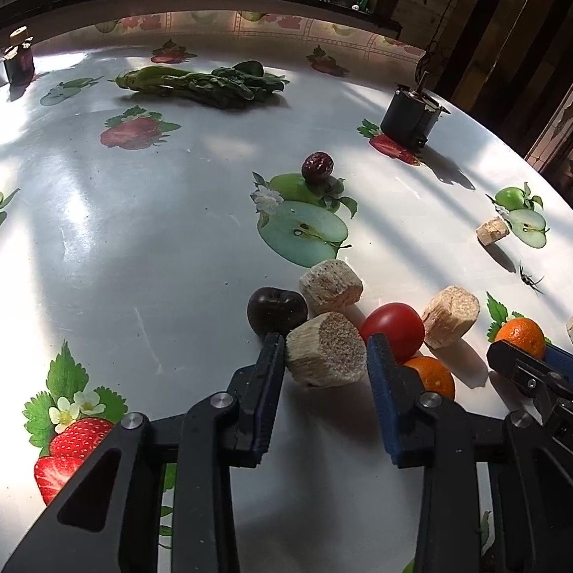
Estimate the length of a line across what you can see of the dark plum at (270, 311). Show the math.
Actual span ≈ 2.7 cm
Endpoints: (247, 317), (306, 304)
Span in pixels = √((306 − 247)² + (317 − 304)²) = 60 px
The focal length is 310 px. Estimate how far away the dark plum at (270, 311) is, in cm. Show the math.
Depth = focal length × actual span / span in pixels = 310 × 2.7 / 60 = 13.9 cm
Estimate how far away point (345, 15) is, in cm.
91.5
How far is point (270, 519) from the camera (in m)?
0.088
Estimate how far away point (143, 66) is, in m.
0.316
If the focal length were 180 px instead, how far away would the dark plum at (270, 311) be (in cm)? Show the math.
Depth = focal length × actual span / span in pixels = 180 × 2.7 / 60 = 8.1 cm
